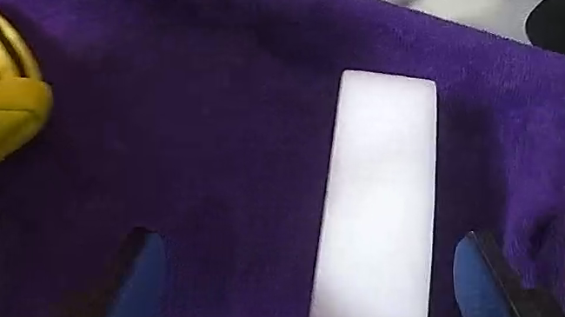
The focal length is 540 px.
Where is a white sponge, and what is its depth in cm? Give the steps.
Position in the image: (374, 214)
Endpoints: (322, 212), (434, 223)
Size in the image = √((434 - 322)² + (223 - 212)²) = 113 px
Real size ≈ 3.0 cm
Distance = focal length × real size / size in the image = 540 × 3.0 / 113 = 14.3 cm
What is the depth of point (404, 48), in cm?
20.2
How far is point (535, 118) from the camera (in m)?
0.184
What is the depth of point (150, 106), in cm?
21.5
